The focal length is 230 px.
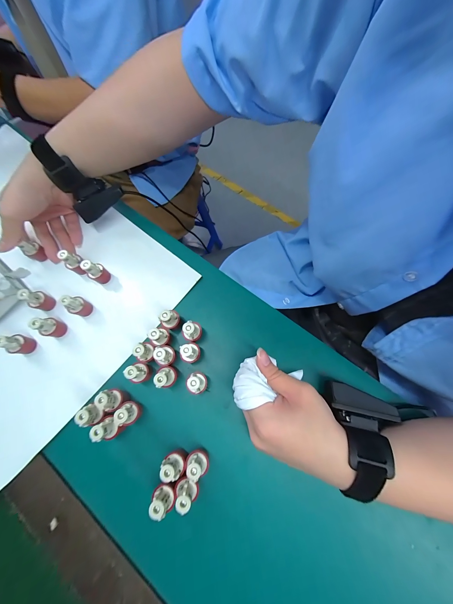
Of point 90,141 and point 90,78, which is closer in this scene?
point 90,141

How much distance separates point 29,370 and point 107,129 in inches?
12.36

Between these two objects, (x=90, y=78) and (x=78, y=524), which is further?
(x=90, y=78)

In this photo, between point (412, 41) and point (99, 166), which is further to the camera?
point (99, 166)

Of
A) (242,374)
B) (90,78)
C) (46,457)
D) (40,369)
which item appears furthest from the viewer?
(90,78)

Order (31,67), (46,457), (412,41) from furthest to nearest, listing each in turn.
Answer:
(31,67) → (46,457) → (412,41)

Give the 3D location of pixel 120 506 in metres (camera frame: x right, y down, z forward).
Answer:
(-0.111, 0.214, 0.239)

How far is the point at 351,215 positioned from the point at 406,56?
99mm

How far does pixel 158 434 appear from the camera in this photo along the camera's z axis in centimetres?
26.2

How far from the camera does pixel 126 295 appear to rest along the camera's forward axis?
1.069 ft

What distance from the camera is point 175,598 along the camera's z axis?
227mm

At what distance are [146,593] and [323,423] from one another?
238 mm

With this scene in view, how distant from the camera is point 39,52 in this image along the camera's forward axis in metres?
0.41

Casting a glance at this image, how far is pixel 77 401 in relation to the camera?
0.28 meters

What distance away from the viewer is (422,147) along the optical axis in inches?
5.70

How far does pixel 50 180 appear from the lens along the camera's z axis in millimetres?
281

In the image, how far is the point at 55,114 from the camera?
0.38m

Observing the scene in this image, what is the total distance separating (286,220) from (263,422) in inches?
44.29

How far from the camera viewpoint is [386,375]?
0.33m

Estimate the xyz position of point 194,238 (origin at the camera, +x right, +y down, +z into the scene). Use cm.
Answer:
(-14.0, -27.8, 100.2)

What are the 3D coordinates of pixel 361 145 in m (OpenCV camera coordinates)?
(0.099, -0.115, 0.167)

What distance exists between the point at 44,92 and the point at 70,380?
1.445ft

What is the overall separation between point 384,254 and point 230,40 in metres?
0.23
